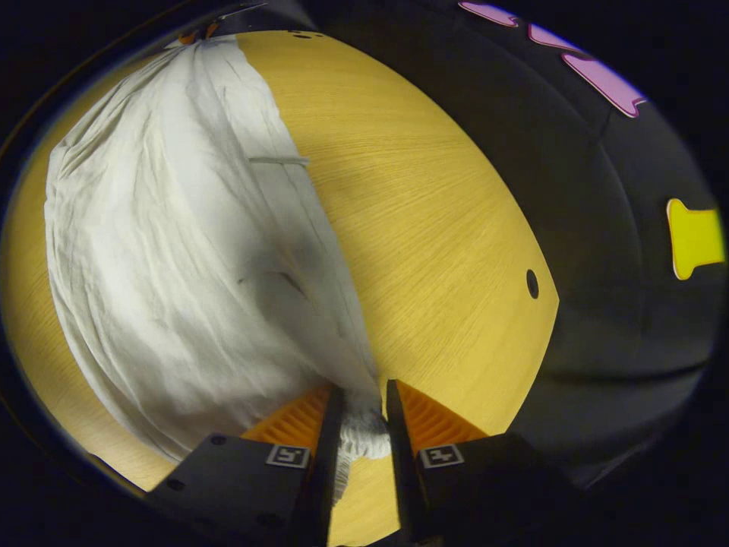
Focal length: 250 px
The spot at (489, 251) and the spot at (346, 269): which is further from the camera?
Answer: The spot at (489, 251)
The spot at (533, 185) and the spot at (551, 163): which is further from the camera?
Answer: The spot at (533, 185)
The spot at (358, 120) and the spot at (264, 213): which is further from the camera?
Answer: The spot at (358, 120)
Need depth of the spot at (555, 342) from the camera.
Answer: ~17.3 in
